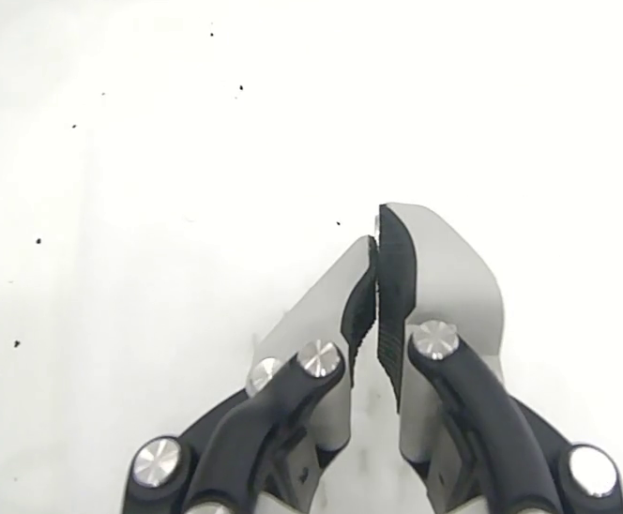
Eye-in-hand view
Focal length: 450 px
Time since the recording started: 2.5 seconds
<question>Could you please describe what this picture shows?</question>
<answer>A two-fingered robot gripper with grey and black jaws is seen over a white surface dotted with a few small dark specks.</answer>
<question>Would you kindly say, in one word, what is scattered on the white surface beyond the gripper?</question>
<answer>Specks</answer>
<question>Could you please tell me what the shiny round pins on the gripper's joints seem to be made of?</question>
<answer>Silver-coloured metal</answer>
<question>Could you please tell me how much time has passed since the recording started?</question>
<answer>2.5 seconds</answer>
<question>Give me the depth of the white tabletop @ [593, 43]. [mm]</question>
<answer>207</answer>
